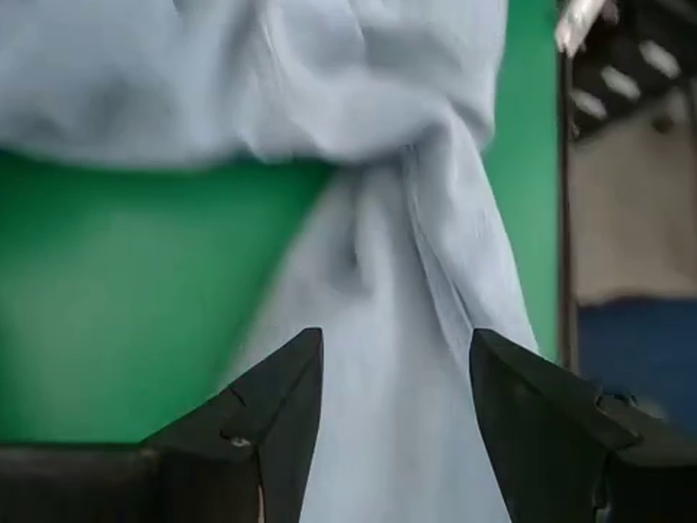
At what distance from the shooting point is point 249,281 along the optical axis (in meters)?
0.24

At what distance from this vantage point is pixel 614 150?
6.414 feet

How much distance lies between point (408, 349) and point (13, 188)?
0.20 m

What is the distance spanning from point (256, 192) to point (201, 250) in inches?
1.76

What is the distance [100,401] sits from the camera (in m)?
0.19

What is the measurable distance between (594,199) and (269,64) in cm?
185.1

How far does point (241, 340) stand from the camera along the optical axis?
0.742ft

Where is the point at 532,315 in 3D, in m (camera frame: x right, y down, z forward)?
(0.118, 0.035, 0.303)

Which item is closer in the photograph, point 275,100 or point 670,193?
point 275,100

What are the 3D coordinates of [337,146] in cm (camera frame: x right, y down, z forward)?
(-0.6, -6.1, 24.9)

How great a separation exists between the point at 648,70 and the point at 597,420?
0.62 meters

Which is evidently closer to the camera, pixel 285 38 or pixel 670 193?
pixel 285 38

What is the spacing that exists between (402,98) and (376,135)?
0.03 m

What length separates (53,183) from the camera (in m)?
0.21

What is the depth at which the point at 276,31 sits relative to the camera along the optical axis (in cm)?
23.8

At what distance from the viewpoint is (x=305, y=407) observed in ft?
0.27

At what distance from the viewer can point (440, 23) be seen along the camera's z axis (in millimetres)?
271

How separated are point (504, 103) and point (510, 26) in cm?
8.2

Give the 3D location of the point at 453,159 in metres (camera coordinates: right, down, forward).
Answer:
(0.056, -0.054, 0.252)

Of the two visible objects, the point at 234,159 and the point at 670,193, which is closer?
the point at 234,159

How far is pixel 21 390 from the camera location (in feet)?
0.60
